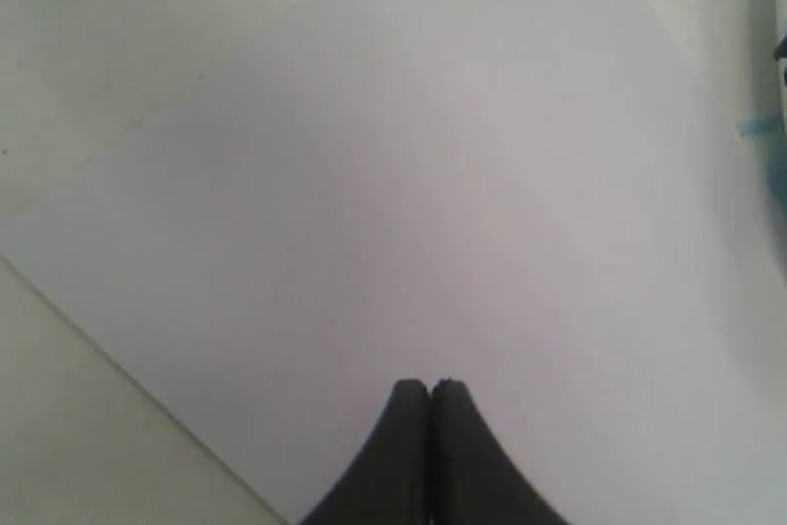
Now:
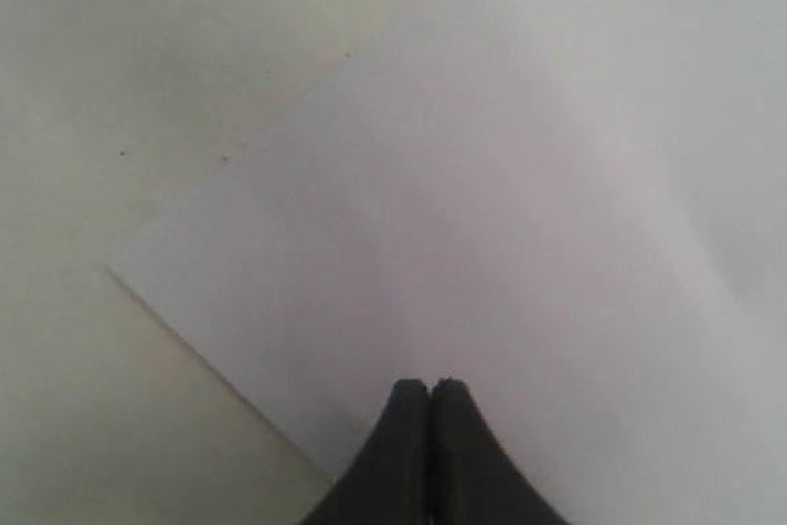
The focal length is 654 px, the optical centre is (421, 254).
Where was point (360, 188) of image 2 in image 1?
[216, 178]
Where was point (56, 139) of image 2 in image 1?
out of view
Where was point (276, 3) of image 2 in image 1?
[144, 28]
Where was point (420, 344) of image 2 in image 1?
[269, 307]
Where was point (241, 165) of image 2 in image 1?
[111, 156]
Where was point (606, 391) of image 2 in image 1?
[438, 351]
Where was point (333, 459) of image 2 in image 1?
[189, 399]
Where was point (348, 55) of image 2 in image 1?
[207, 71]
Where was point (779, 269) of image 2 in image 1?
[593, 256]
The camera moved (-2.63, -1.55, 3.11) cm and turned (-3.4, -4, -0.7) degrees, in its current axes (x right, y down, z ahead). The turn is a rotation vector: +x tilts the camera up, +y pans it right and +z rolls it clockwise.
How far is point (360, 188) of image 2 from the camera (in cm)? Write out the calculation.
Match in image 1: (216, 178)
Lens distortion: small
Without the rotation = (216, 178) rotated by (3.4, 4, 0.7) degrees = (265, 138)
Parallax in x = 265 - 360 = -95 px
Pixels from centre = 265 - 421 = -156 px
Depth = (focal length * move right - pixels from centre * move ahead) / parallax = (654 * (-2.63) - (-156) * 3.11) / (-95) = (-1720.02 - (-485.16)) / (-95) = -1234.86 / (-95) = 13.0 cm
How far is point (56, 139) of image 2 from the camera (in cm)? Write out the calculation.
Match in image 1: out of view, so can't triangulate
Estimated depth: about 11.0 cm
